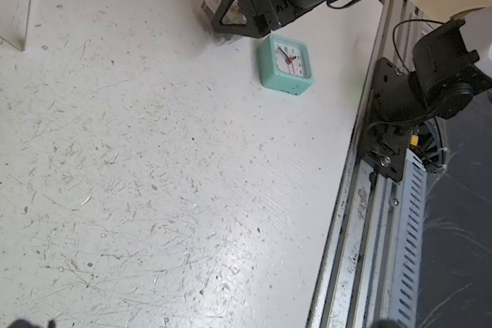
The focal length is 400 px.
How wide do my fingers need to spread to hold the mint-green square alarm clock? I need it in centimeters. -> Just about 7.1 centimetres.
